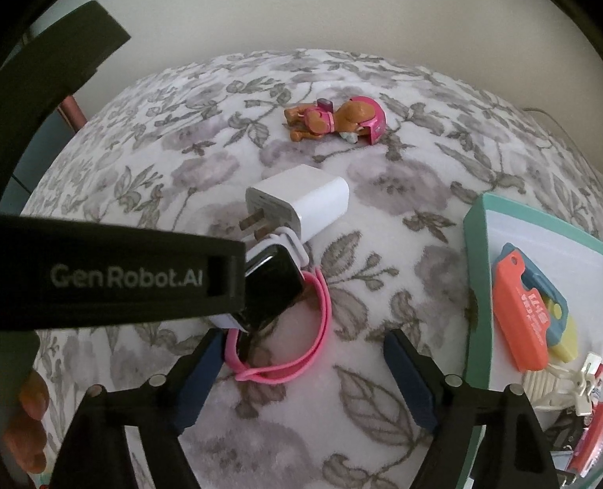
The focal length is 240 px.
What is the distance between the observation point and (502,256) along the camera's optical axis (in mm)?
112

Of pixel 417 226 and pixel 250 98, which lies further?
pixel 250 98

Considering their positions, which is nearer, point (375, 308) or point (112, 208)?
point (375, 308)

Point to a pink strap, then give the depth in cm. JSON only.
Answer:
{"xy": [299, 342], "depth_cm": 11.7}

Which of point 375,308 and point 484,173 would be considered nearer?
point 375,308

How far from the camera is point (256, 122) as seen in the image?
215 mm

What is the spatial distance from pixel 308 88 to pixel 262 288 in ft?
0.814

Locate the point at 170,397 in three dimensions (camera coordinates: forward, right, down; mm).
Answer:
(57, -42, 47)

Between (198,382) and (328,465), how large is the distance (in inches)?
3.15

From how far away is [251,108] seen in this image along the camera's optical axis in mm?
230

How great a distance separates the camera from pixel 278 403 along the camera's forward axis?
0.103 meters

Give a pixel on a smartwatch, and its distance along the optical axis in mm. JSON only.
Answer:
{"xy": [273, 285], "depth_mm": 103}

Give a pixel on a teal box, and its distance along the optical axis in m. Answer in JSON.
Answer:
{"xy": [476, 264], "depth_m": 0.110}

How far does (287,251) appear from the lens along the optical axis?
0.342 ft

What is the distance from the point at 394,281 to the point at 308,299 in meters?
0.049

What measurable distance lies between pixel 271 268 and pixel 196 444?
111 mm

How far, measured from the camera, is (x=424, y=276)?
0.126 metres

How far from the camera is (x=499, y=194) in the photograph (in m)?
0.147

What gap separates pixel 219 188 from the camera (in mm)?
176

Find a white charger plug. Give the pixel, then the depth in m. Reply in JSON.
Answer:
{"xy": [299, 205], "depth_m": 0.112}

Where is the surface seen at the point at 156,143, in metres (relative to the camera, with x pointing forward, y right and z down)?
(0.232, -0.169, -0.123)
